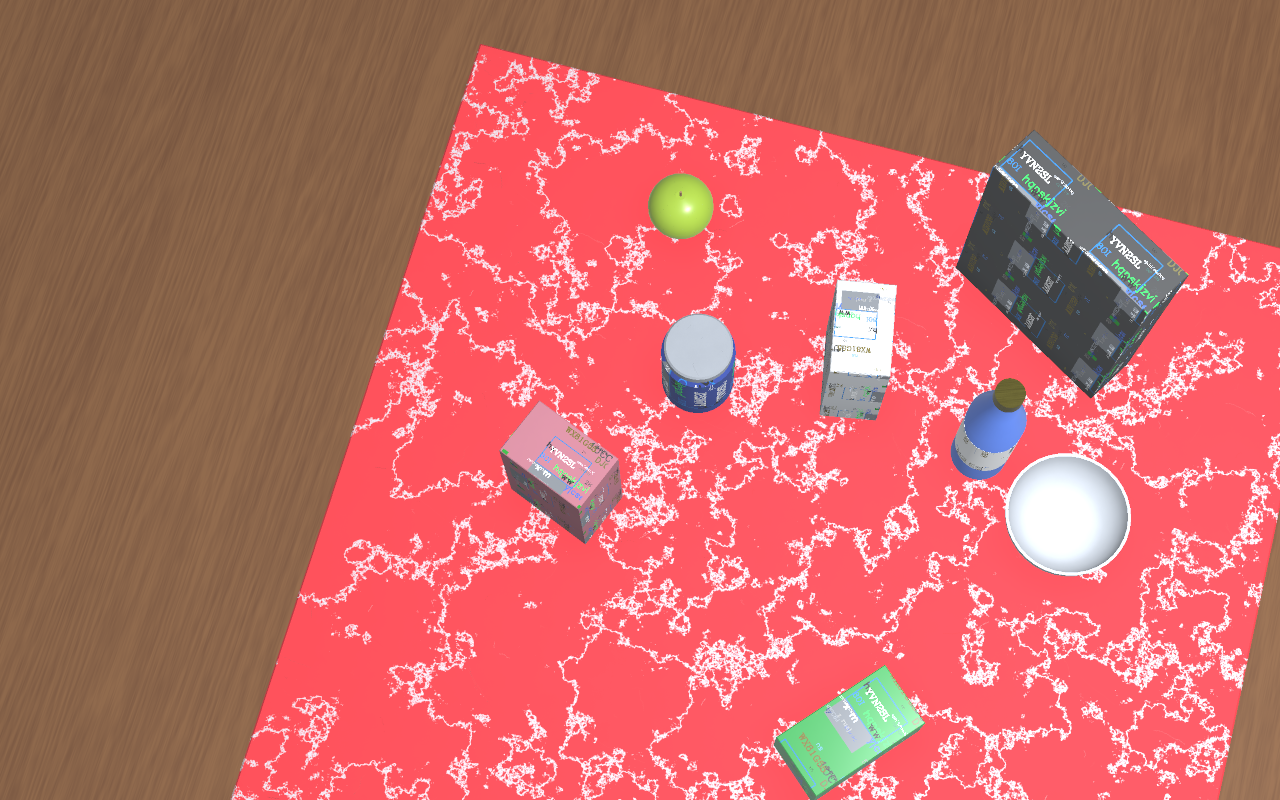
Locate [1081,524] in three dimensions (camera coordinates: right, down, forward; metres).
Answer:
(0.466, 0.131, 2.288)

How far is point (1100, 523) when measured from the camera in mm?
2279

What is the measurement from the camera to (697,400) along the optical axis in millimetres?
2278

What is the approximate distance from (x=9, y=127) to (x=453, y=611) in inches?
61.55

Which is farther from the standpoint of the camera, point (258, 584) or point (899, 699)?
point (258, 584)

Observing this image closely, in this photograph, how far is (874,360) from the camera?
217.1 cm

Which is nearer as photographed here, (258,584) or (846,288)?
(846,288)

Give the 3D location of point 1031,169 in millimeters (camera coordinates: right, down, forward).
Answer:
(377, -222, 2086)

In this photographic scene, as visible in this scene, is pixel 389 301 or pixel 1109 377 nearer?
pixel 1109 377

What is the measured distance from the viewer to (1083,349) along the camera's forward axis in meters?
2.241

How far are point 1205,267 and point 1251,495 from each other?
10.13 inches

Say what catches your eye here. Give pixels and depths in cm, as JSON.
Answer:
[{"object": "bowl", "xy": [1067, 514], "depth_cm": 229.1}]

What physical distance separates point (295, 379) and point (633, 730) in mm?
1259

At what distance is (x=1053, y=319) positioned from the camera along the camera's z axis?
2248mm

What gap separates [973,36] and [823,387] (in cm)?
134.6

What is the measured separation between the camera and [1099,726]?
2.234 metres

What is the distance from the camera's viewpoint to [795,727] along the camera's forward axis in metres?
2.172

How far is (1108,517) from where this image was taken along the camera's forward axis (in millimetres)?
2273
